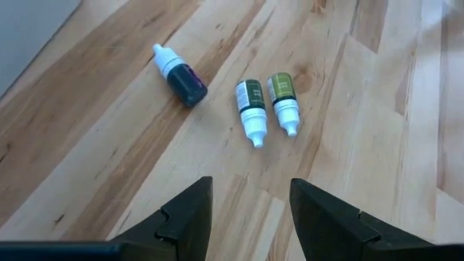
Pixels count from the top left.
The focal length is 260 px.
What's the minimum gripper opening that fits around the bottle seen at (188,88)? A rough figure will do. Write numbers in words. eighteen millimetres
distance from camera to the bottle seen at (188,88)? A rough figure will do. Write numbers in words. one hundred seventy-four millimetres
